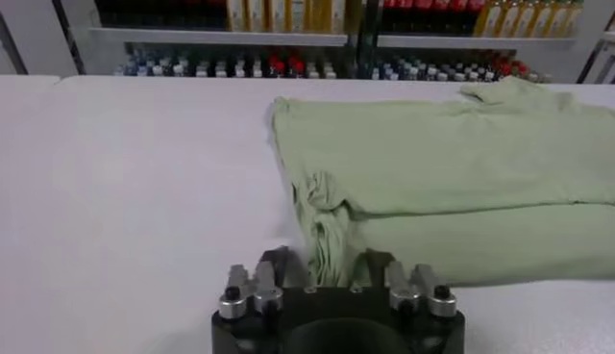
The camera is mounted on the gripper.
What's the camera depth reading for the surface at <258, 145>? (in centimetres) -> 36.6
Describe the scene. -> A black gripper with metal fittings reaches toward a pale green piece of fabric lying partly folded on a white table. Behind the table are shelves lined with many bottles.
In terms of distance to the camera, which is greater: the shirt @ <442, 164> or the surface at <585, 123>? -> surface at <585, 123>
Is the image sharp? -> No, it looks somewhat soft and low in resolution, though the main things are still easy to make out.
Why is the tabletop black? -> The tabletop is actually white, not black.
